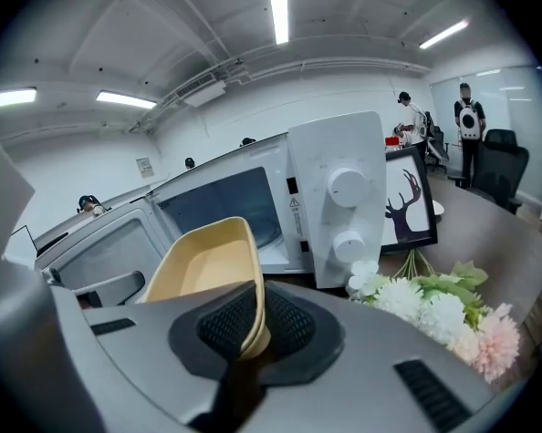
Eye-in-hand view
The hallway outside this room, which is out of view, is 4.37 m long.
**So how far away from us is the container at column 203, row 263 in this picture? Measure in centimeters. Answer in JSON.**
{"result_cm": 16.9}

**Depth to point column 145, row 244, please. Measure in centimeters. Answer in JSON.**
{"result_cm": 25.4}

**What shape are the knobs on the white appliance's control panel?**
The knobs are round.

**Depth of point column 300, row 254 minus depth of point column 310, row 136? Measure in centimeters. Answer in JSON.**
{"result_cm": 11.2}

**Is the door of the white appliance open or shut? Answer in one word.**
Open

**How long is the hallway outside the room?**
The hallway is 4.37 m long.

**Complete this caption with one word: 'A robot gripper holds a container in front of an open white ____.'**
Microwave

